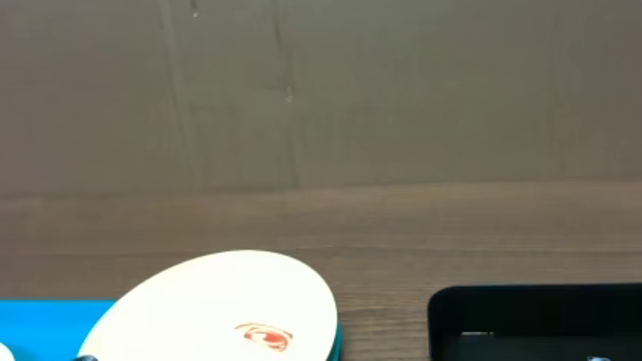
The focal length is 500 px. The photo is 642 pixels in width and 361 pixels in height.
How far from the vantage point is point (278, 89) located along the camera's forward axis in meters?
0.613

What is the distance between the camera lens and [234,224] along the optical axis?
584 mm

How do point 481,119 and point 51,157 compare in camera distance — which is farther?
point 51,157

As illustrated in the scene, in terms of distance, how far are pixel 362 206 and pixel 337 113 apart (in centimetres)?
11.9

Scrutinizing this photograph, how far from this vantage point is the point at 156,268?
0.506 metres

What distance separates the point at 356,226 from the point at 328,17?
0.783ft

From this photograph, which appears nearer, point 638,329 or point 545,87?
point 638,329

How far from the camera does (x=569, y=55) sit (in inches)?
21.29

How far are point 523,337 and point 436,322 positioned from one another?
65 millimetres

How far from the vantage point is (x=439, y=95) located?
1.907ft

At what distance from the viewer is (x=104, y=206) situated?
0.680m

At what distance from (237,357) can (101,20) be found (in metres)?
0.466

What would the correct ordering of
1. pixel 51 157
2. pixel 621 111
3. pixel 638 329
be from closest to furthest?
pixel 638 329, pixel 621 111, pixel 51 157

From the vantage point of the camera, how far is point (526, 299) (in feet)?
1.109

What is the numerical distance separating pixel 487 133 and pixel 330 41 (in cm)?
21.5

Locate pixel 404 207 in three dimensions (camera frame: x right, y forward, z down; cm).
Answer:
(9.8, 57.1, 3.2)

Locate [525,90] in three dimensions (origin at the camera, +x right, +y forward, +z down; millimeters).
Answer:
(235, 563, -103)

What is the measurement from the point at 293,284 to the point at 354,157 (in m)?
0.265

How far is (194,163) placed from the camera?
0.672 m

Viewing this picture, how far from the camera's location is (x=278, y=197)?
2.104 feet

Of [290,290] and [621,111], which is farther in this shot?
[621,111]

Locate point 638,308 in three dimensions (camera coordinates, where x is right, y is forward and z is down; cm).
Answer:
(21.8, 32.5, 8.8)

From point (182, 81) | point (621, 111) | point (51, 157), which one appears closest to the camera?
point (621, 111)
